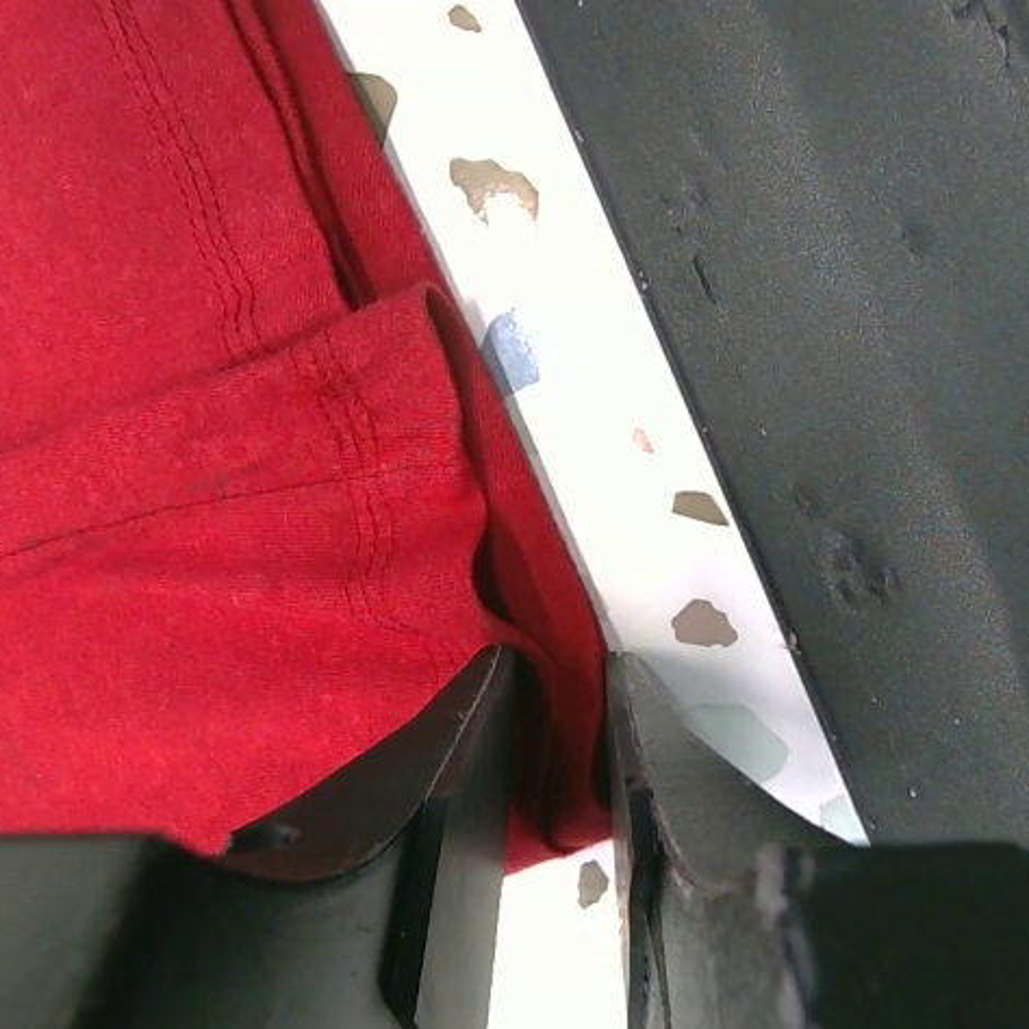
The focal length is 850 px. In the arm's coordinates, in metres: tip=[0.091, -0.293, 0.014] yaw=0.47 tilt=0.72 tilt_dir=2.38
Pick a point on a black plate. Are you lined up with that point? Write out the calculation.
Black plate: pixel (941, 435)
Where the gripper would land if lowered vertically: (562, 665)
Offset right in the picture ≈ 0.061 m
Offset up in the picture ≈ 0.042 m
Picture right, in the arm's axes = (cos(yaw), sin(yaw)) = (cos(0.47), sin(0.47)) = (0.892, 0.453)
Picture up, in the arm's axes = (-sin(yaw), cos(yaw)) = (-0.453, 0.892)
Move = offset right × picture right + offset up × picture up = 0.061 × (0.892, 0.453) + 0.042 × (-0.453, 0.892) = (0.035, 0.065) m
Target = tip + move = (0.091, -0.293) + (0.035, 0.065) = (0.126, -0.228) m
Length of the move = √(0.035² + 0.065²) = 0.074 m
Lined up (within 0.02 m)? 0.074 ≥ 0.02, so no
